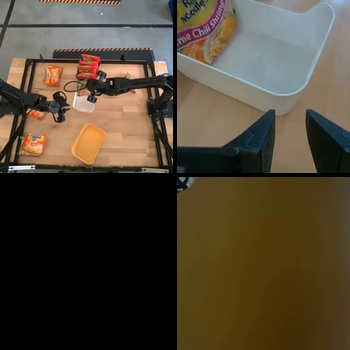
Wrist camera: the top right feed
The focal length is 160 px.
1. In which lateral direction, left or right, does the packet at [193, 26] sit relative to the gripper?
left
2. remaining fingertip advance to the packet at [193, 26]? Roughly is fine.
around 4 inches
